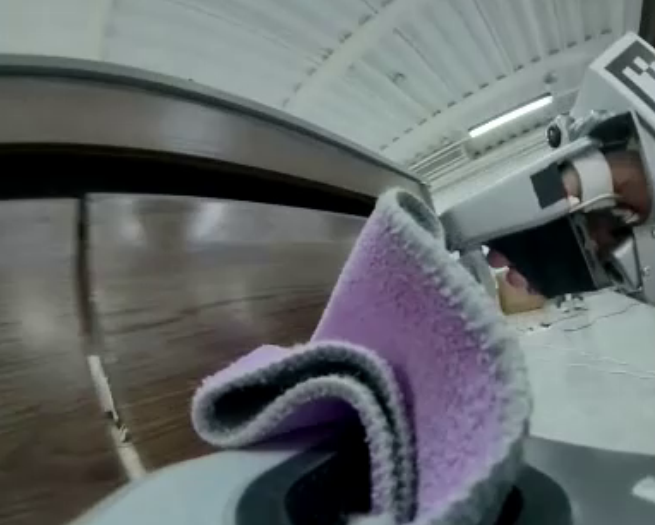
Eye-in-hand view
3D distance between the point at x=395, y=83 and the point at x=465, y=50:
0.85 metres
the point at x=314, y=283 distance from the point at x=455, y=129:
4.28 metres
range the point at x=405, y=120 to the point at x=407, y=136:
0.31 metres
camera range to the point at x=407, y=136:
3.54 metres
